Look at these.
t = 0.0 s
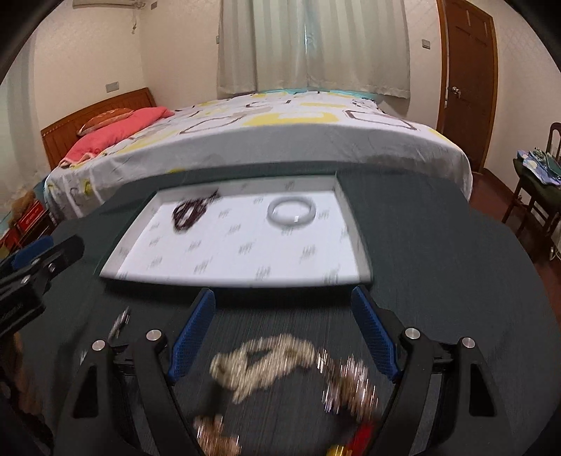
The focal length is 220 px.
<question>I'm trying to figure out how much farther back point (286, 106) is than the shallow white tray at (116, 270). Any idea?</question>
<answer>0.534 m</answer>
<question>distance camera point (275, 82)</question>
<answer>1.448 m</answer>
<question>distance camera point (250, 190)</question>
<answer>0.346 m</answer>
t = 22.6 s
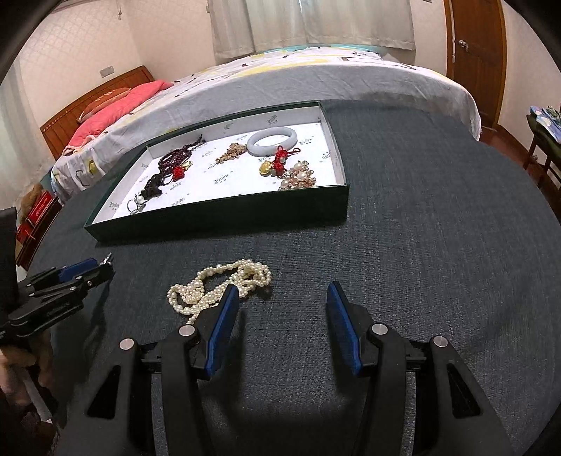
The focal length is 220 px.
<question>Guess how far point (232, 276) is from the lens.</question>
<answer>0.151 m</answer>
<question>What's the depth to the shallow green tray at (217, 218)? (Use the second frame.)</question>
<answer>0.176 m</answer>
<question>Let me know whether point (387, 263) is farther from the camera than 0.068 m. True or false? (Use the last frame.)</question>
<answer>true</answer>
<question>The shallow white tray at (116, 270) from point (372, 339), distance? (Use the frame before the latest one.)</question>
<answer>0.316 m</answer>
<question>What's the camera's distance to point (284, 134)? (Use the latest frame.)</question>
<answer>0.283 m</answer>
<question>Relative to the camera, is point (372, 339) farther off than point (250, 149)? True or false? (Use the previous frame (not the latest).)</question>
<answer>false</answer>
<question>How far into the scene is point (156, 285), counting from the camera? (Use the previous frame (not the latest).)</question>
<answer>0.185 m</answer>
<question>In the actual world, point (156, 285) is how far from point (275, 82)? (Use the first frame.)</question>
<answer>1.813 m</answer>
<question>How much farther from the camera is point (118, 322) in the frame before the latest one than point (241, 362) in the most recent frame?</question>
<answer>0.055 m</answer>
